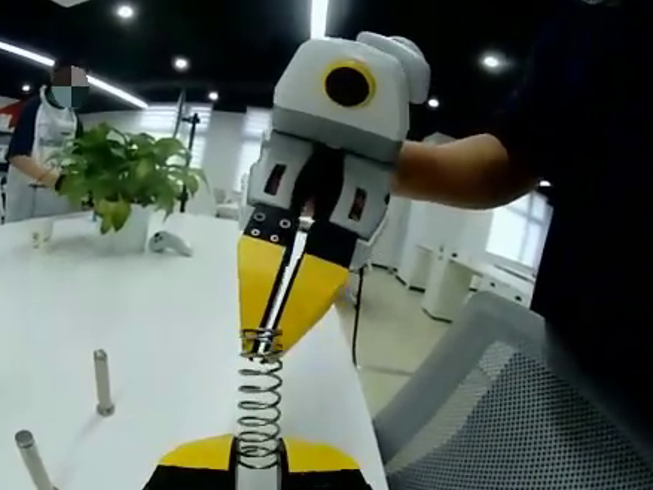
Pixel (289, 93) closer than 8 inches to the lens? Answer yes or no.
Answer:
Yes.
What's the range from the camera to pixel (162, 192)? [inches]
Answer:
27
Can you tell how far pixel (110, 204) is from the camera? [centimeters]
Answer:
59
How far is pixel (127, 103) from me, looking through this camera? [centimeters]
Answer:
422
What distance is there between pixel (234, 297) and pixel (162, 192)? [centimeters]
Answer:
36
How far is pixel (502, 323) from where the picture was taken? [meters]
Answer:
0.24
